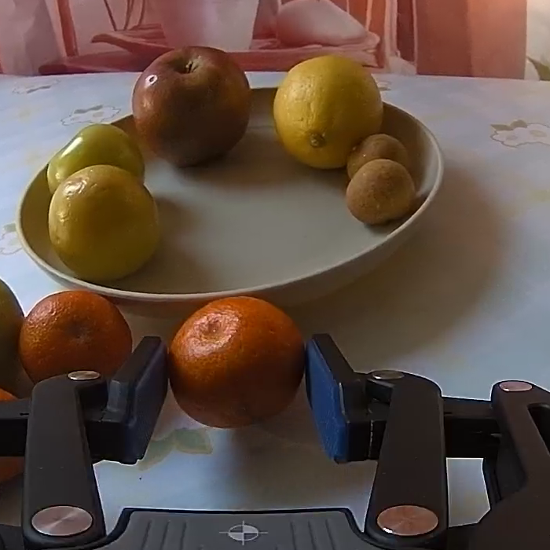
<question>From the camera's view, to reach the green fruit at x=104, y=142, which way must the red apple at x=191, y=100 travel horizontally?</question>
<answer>left</answer>
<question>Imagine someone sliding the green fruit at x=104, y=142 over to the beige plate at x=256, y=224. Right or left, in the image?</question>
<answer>right</answer>
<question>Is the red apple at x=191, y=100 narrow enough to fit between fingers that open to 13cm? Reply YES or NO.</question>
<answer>YES</answer>
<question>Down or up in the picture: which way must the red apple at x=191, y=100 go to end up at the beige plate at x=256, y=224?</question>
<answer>down</answer>
